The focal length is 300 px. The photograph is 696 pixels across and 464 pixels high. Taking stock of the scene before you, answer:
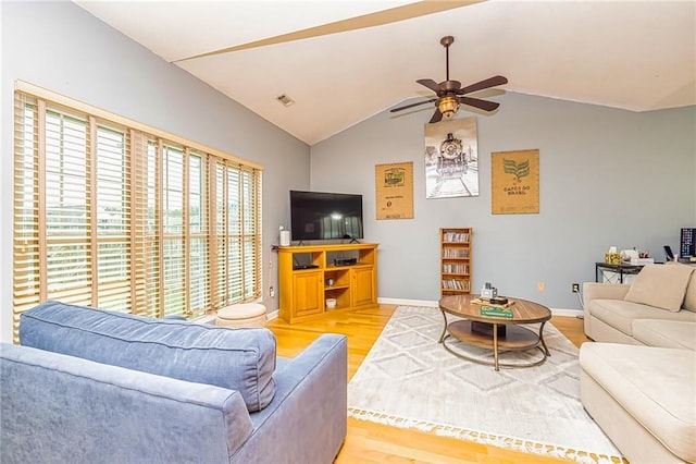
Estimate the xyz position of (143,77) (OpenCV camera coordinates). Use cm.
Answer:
(-161, -121, 234)

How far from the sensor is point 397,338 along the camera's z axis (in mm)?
3246

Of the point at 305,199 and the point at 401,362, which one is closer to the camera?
the point at 401,362

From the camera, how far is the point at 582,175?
4031 mm

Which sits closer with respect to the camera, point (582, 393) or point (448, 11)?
point (582, 393)

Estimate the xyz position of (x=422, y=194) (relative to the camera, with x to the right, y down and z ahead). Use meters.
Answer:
(1.16, -0.58, 4.64)

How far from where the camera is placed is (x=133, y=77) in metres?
2.27

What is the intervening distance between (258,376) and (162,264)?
2081 mm

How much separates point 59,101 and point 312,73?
2.24 metres

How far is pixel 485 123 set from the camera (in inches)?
171

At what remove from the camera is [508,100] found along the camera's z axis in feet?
14.0

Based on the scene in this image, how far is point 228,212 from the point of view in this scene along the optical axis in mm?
3352

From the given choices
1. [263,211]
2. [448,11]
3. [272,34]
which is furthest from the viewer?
[263,211]

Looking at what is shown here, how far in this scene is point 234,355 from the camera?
90 cm

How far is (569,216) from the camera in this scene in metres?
4.08

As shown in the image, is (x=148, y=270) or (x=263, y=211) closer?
(x=148, y=270)

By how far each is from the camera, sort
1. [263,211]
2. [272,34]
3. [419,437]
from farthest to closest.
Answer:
[263,211] → [272,34] → [419,437]

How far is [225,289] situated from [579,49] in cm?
438

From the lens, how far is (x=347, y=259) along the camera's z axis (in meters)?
4.60

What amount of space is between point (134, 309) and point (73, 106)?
1.45m

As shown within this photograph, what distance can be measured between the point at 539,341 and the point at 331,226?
9.58ft

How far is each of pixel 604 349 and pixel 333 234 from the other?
10.9ft

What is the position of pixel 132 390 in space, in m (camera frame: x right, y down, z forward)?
(-0.59, 0.43, 0.82)
